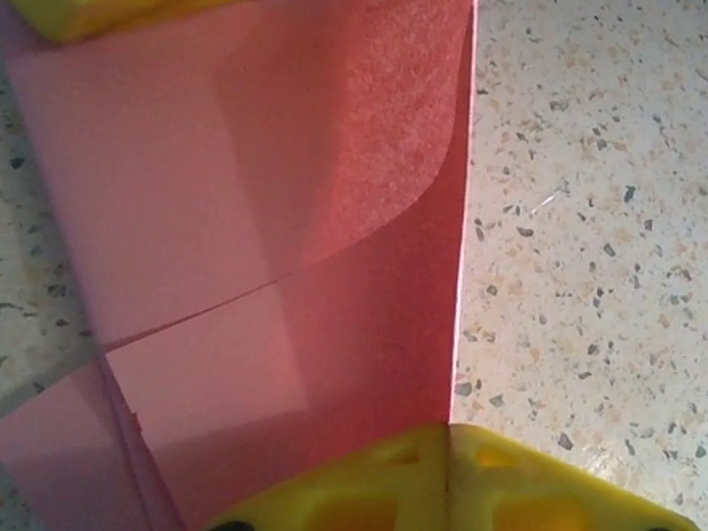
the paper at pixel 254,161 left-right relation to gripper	Left
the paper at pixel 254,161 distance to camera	110 millimetres
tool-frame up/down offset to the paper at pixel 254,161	34 millimetres up
